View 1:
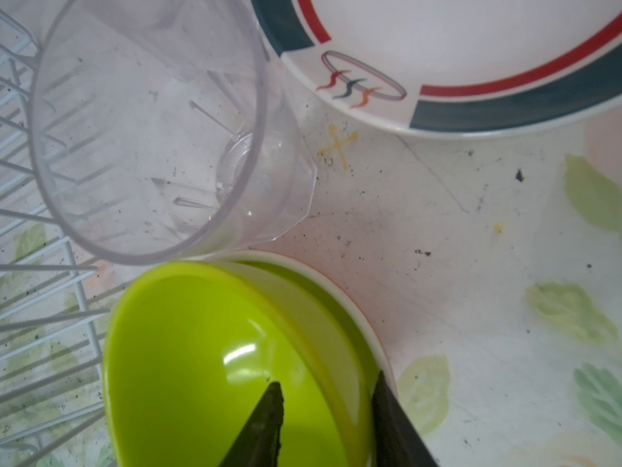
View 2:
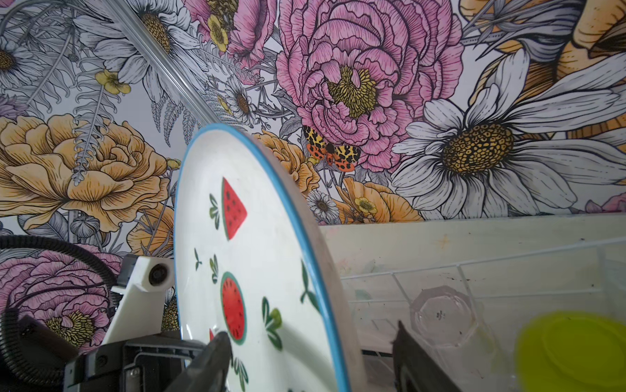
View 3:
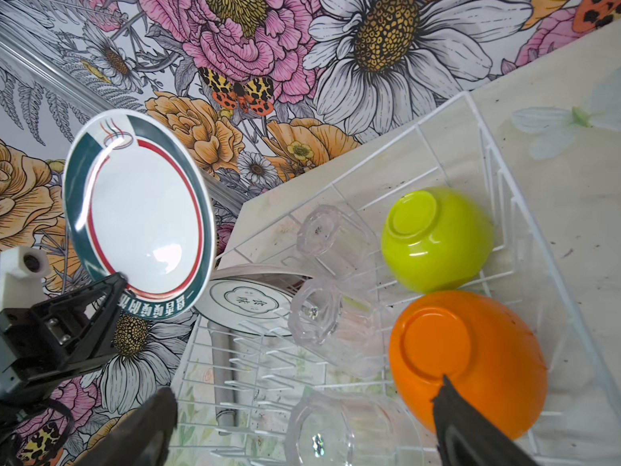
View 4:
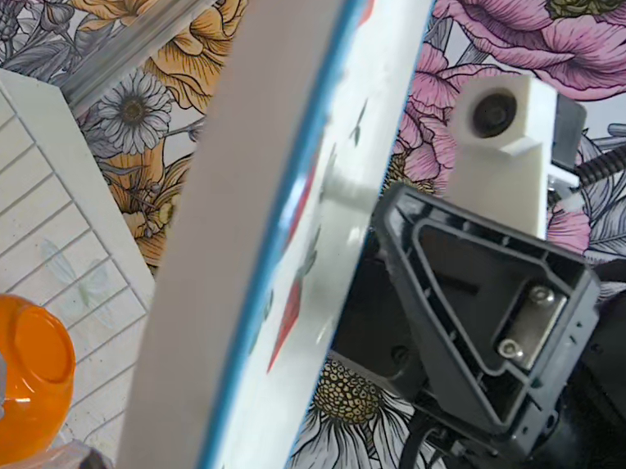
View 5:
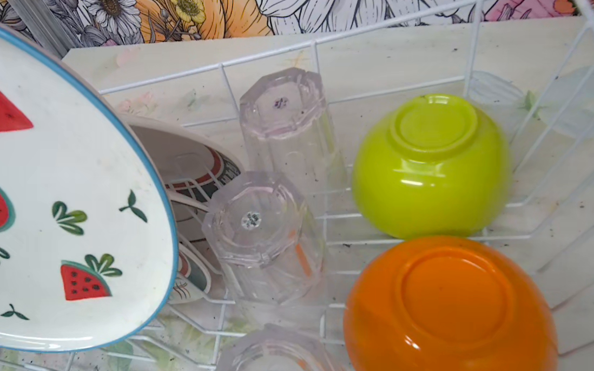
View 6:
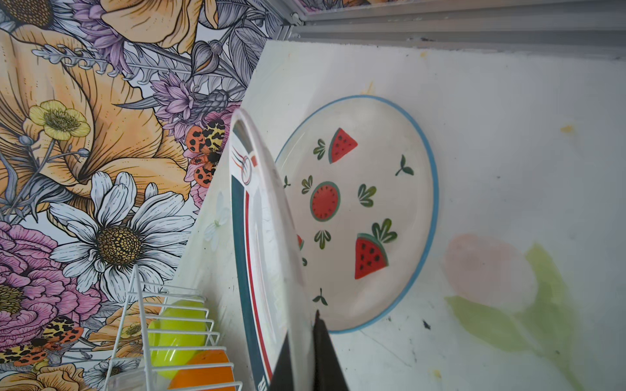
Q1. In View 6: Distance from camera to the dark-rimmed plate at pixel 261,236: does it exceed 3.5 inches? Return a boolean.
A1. True

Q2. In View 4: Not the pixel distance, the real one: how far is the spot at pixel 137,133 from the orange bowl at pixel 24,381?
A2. 21.2 inches.

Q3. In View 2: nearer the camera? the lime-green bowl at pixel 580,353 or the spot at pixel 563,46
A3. The lime-green bowl at pixel 580,353.

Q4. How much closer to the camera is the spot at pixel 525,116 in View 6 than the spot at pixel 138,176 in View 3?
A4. 4.6 inches.

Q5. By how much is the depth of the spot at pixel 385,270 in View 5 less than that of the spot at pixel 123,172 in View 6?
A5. 7.8 inches.

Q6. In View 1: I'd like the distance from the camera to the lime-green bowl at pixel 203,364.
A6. 4.9 inches.

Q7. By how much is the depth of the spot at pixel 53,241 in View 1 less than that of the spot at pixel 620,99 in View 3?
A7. 2.3 inches.

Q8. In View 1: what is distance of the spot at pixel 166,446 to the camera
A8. 4.5 inches.

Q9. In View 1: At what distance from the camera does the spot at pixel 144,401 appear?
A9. 4.4 inches.

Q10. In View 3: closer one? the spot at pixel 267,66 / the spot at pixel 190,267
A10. The spot at pixel 190,267.

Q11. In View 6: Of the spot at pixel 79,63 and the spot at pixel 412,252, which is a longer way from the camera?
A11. The spot at pixel 79,63.

